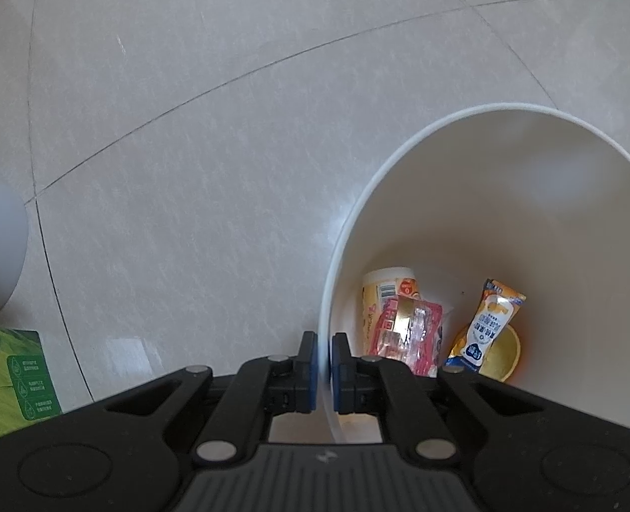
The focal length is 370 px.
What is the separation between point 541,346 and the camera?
0.284m

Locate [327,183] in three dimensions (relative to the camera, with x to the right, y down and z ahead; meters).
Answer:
(0.014, -0.082, 0.439)

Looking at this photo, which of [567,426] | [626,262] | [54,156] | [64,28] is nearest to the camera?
[567,426]

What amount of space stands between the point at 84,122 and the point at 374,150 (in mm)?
409

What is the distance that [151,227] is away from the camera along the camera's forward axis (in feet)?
1.403

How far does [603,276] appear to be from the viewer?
218mm

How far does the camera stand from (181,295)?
1.348 ft

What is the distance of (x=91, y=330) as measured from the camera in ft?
1.314

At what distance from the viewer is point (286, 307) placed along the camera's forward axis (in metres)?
0.408

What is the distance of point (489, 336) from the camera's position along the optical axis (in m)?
0.300

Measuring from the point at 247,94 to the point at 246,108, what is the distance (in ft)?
0.071

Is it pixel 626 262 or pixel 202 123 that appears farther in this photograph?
pixel 202 123

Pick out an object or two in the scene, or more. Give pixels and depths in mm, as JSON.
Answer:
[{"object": "yellow cup", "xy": [388, 289], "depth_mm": 342}, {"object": "small milk carton", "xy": [491, 324], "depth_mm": 301}, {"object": "white bin", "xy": [576, 237], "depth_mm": 225}, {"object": "red wrapper", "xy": [408, 334], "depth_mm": 321}, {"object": "tiled floor", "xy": [241, 126], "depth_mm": 455}]

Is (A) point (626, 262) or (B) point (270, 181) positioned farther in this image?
(B) point (270, 181)

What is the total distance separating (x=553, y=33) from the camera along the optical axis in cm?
50.9

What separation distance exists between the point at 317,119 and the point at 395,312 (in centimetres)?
25.8

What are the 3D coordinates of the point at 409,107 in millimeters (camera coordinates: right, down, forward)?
(119, -189, 462)

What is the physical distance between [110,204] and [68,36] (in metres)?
0.395
